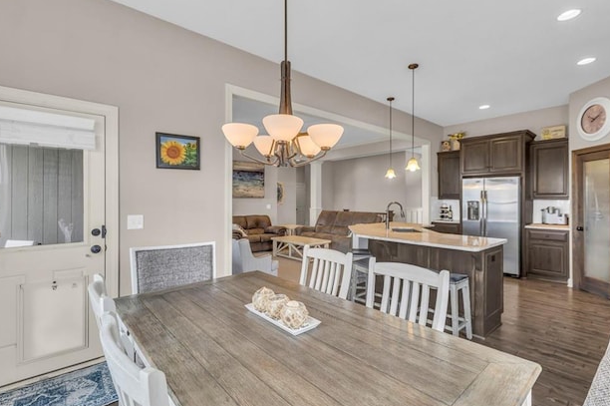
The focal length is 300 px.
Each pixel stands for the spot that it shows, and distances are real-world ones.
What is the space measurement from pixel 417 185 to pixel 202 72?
22.3 feet

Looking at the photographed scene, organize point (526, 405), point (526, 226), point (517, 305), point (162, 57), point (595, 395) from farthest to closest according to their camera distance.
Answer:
point (526, 226) → point (517, 305) → point (162, 57) → point (526, 405) → point (595, 395)

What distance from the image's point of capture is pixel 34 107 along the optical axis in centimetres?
207

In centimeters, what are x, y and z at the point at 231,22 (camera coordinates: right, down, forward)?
(-65, -160, 264)

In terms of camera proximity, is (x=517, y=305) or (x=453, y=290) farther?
(x=517, y=305)

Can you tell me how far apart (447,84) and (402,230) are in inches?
82.3

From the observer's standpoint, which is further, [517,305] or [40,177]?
[517,305]

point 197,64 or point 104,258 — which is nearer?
point 104,258

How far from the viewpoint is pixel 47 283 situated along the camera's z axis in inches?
84.3

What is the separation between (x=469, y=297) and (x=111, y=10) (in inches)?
157

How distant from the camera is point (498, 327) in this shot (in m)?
3.05

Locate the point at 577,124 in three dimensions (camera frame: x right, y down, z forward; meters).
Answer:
(3.94, -1.14, 4.33)

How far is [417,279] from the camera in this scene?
5.13 feet

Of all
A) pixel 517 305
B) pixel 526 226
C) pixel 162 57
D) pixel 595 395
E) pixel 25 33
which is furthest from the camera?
pixel 526 226

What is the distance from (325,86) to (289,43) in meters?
1.08

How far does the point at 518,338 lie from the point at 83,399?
3.59 metres

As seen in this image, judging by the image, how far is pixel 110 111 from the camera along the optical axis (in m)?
2.37

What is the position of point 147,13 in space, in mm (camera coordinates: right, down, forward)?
(-1349, -1615, 2535)

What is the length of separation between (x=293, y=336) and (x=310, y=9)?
2461 millimetres

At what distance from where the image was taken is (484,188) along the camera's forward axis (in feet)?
17.4

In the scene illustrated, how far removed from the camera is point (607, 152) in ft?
12.8

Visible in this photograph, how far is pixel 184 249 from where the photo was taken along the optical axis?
2212 millimetres

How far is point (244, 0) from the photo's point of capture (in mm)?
2355
